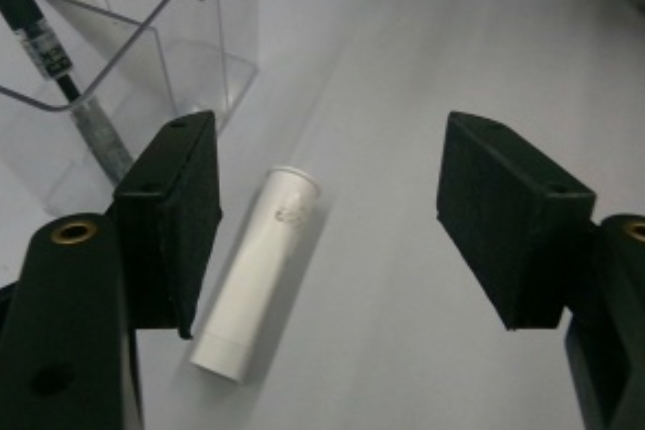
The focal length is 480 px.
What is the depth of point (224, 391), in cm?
18.6
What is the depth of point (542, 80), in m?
0.280
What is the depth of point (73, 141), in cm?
14.2
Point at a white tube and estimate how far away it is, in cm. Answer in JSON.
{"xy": [290, 191], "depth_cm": 20.5}
